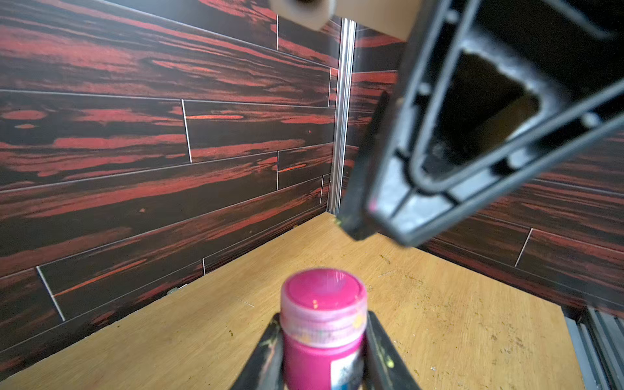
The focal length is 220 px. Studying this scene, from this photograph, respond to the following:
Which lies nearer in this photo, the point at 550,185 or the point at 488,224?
the point at 550,185

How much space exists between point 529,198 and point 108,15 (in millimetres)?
843

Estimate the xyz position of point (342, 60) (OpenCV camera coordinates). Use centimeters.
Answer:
(7.3, -40.9, 69.8)

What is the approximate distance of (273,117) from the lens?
55.8 centimetres

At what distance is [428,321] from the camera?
45.0 cm

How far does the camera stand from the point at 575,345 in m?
0.436

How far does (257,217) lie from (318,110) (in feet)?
1.185

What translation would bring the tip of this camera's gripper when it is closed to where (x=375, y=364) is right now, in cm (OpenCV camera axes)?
(1.8, -0.1, -2.5)

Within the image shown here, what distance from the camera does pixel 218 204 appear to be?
0.507 metres

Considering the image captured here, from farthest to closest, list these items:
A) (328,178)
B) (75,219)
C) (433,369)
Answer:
(328,178)
(433,369)
(75,219)

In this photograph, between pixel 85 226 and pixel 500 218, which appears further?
pixel 500 218

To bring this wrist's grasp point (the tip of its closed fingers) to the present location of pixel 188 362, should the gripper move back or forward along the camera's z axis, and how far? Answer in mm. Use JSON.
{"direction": "forward", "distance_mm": 252}

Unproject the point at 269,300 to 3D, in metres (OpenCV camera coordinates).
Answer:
(-0.107, 0.206, 0.466)

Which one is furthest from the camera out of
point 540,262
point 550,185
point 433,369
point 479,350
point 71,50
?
point 540,262

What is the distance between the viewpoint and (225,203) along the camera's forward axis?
0.520 m

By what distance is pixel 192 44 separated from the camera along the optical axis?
0.378m

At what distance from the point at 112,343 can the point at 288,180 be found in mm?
483

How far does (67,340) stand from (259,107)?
52.9cm

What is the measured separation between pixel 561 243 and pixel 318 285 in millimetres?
700

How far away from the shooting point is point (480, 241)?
60.0 cm

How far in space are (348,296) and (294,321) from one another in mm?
19

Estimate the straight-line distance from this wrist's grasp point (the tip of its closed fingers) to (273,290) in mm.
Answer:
436

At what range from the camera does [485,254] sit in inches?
23.66

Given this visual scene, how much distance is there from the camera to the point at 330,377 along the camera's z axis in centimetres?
6.9

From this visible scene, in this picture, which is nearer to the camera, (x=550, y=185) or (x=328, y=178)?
(x=550, y=185)

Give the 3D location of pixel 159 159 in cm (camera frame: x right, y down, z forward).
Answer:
(-28.6, -6.3, 38.7)

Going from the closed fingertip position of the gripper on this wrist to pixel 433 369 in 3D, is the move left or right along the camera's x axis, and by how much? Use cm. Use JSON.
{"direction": "right", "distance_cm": 19.0}
